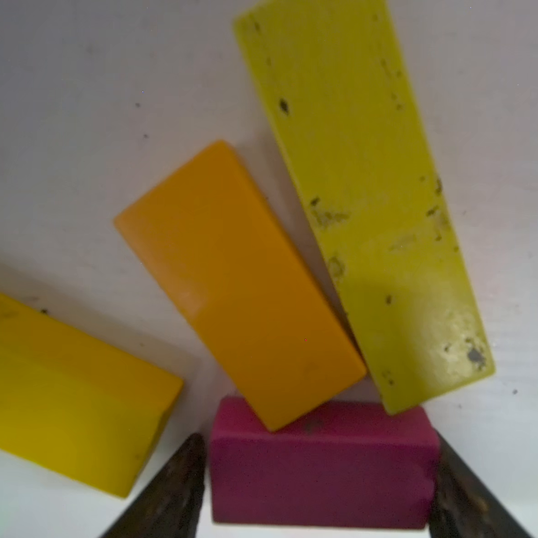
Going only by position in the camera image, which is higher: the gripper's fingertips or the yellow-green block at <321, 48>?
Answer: In the camera image, the yellow-green block at <321, 48> appears higher than the gripper's fingertips.
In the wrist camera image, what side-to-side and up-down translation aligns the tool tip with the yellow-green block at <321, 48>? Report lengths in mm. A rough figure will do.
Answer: Translate 2 millimetres right and 97 millimetres up.
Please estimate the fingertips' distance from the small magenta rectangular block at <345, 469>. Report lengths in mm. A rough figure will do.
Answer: The small magenta rectangular block at <345, 469> is 18 millimetres away.
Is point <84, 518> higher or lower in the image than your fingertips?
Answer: In the image, point <84, 518> appears lower than the fingertips.
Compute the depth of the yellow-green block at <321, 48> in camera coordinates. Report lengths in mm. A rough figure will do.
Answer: Around 61 millimetres.
